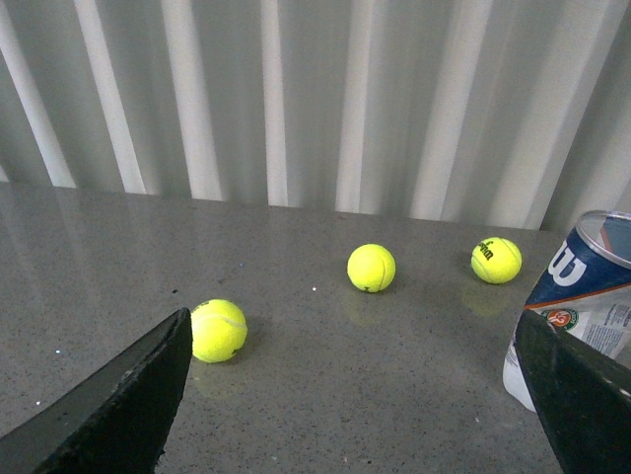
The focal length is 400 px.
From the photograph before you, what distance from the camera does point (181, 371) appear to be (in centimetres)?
9.3

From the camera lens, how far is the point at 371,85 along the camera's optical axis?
2.066 feet

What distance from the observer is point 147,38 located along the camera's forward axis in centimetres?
65.9

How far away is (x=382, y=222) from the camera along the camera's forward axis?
0.740 m

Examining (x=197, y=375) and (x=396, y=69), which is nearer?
(x=197, y=375)

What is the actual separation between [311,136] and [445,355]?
43.5cm

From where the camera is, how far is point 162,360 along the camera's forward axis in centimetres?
8.2

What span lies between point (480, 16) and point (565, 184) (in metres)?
0.341

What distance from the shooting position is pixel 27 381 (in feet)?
1.315

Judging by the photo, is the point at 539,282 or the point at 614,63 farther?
the point at 614,63

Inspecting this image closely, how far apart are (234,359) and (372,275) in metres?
0.206

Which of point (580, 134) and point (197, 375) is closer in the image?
point (197, 375)

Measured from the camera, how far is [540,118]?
2.090ft

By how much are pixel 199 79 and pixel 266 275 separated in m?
0.354

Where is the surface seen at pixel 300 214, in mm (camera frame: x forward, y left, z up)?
(753, 28, 54)

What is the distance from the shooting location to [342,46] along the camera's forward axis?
0.614m

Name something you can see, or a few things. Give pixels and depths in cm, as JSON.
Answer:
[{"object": "can", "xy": [582, 297], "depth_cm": 32.1}]

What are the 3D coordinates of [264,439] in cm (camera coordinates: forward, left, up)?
(35.9, 4.6, -18.0)
